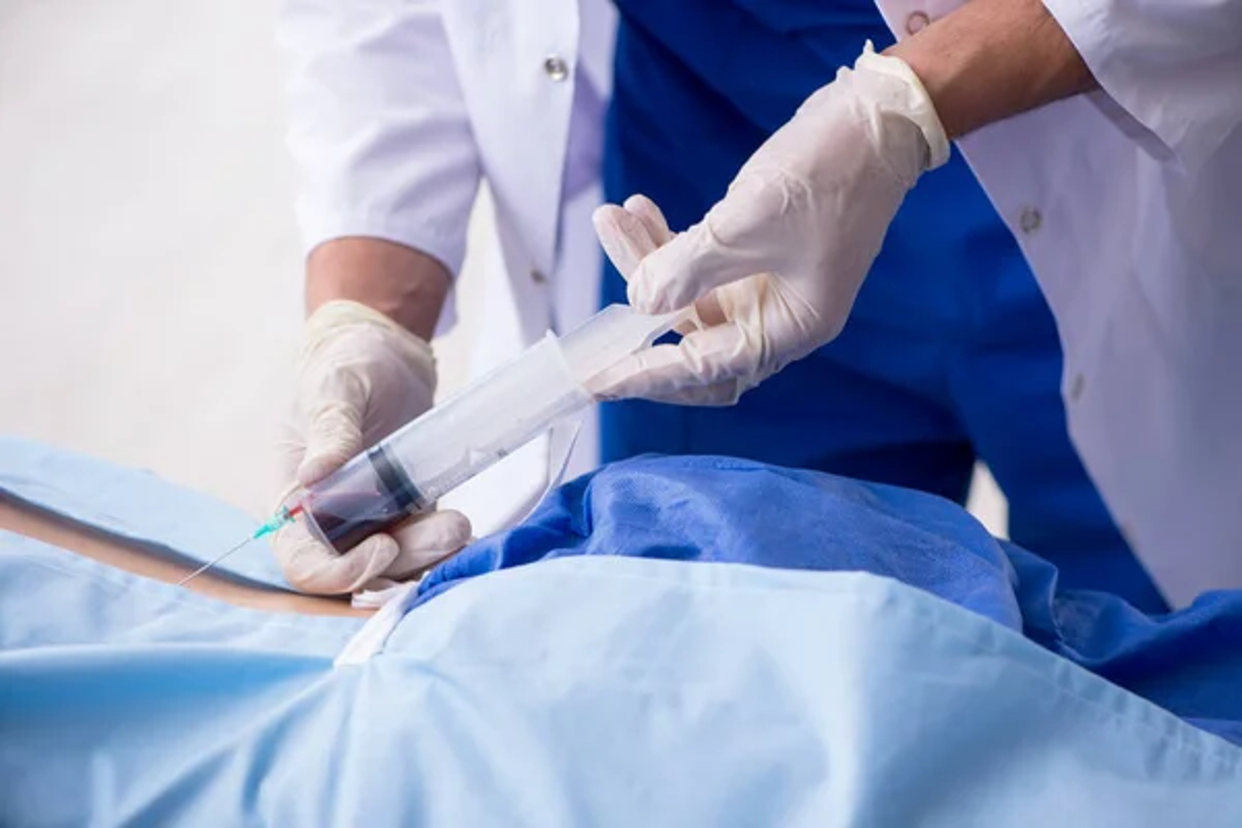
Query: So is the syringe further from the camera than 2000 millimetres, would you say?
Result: nope
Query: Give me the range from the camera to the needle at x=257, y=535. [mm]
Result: 939
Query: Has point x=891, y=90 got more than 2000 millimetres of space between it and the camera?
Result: nope
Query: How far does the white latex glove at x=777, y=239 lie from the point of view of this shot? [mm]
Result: 933
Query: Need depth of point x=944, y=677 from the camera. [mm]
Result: 770
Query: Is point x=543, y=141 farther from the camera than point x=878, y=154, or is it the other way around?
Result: point x=543, y=141
